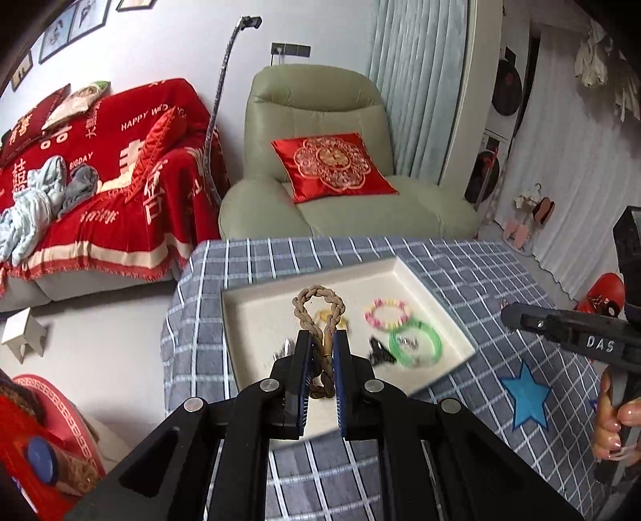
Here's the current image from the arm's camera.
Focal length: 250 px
1. Distance from camera: which is greater, the surface at x=378, y=106 or the surface at x=365, y=241?
surface at x=378, y=106
2. Ranking the surface at x=123, y=278 and the surface at x=160, y=203 by distance from the camera, which comes out farther?
surface at x=123, y=278
3. Now determine: the surface at x=193, y=372 or the surface at x=155, y=308, which is farther from the camera?
surface at x=155, y=308
4. what depth is the surface at x=147, y=331 at
Answer in m.
0.834
5. Could you tell me how far apart the surface at x=365, y=241 and the surface at x=147, y=331 really are? Answer in m.
0.951
6. How far is the surface at x=123, y=278 located from the surface at x=155, y=308? Answer in m.
0.220
7. The surface at x=193, y=372 from the surface at x=378, y=106, distance? Answer in m.
1.442
